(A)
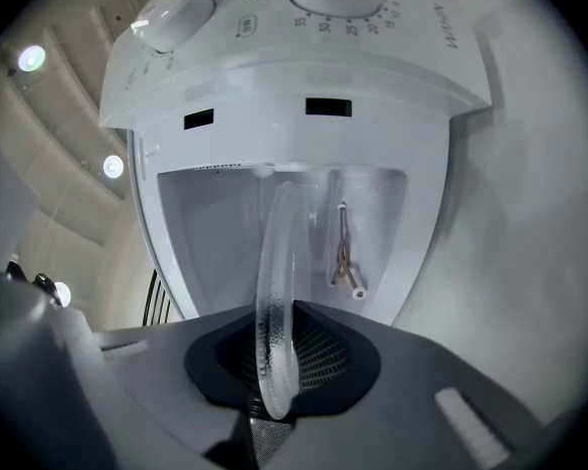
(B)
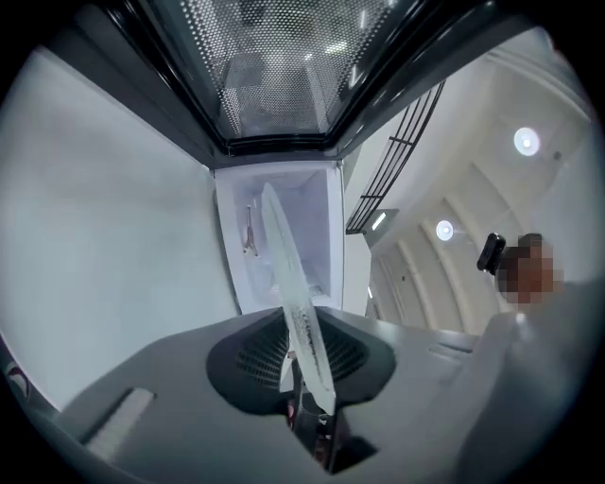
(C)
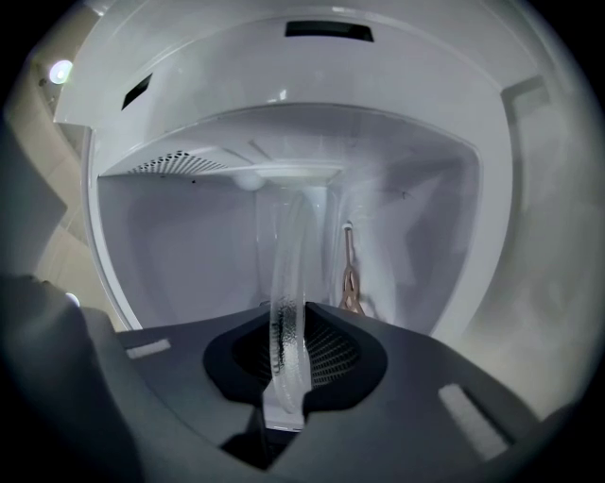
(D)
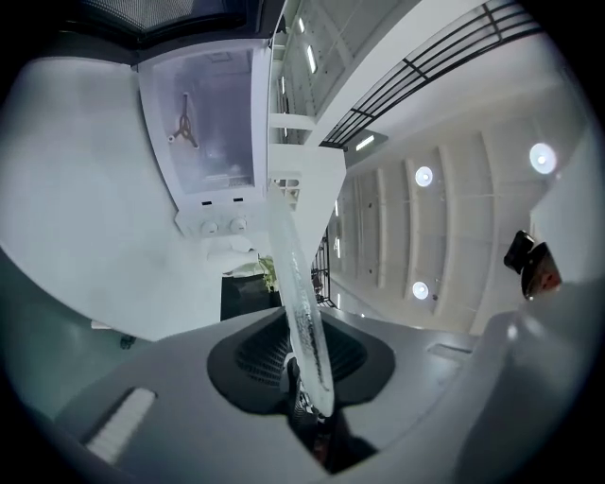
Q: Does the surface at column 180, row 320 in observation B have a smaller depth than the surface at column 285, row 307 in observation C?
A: No
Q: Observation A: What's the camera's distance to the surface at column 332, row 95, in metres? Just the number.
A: 0.061
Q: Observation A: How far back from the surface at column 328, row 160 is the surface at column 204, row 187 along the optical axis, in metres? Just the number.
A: 0.066
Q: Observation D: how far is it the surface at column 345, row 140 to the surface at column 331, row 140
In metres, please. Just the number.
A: 0.445
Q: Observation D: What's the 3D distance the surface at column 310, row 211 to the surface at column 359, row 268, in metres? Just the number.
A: 4.675
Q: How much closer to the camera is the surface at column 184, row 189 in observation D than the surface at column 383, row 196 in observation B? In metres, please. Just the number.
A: 3.226
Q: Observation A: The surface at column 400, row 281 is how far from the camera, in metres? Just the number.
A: 0.105
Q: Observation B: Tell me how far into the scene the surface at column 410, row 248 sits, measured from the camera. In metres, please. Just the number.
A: 5.019
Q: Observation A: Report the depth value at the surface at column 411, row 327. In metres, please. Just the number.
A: 0.119
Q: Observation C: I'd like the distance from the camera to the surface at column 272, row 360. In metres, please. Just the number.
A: 0.073
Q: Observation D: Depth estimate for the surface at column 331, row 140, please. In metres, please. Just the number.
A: 3.805
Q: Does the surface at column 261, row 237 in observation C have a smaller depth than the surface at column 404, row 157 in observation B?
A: Yes
